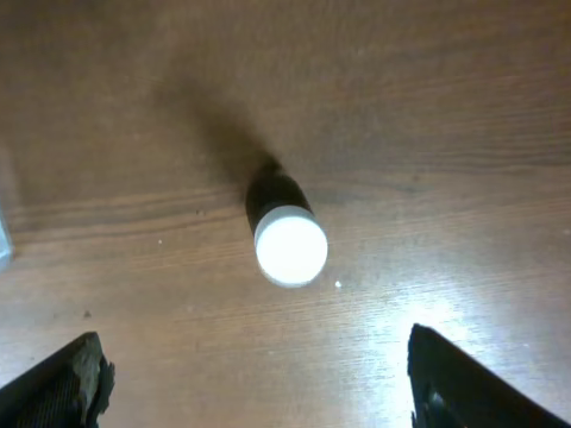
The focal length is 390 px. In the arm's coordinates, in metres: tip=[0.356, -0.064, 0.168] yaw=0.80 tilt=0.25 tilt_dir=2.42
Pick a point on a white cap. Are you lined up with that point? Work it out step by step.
White cap: pixel (289, 237)
Spot straight below the gripper: (244, 216)
Error right in the picture ≈ 0.019 m
Error up in the picture ≈ 0.013 m, ignoring height (the point only appears below the landing spot because of the viewpoint)
Picture right, in the arm's axes = (cos(yaw), sin(yaw)) = (cos(0.80), sin(0.80)) = (0.697, 0.717)
Picture up, in the arm's axes = (-sin(yaw), cos(yaw)) = (-0.717, 0.697)
Move = error right * picture right + error up * picture up = 0.019 * (0.697, 0.717) + 0.013 * (-0.717, 0.697) = (0.004, 0.023) m
New position = tip + move = (0.356, -0.064) + (0.004, 0.023) = (0.360, -0.041) m
Distance to move = sqrt(0.004^2 + 0.023^2) = 0.023 m
Lined up (within 0.02 m)? 0.023 >= 0.02, so no
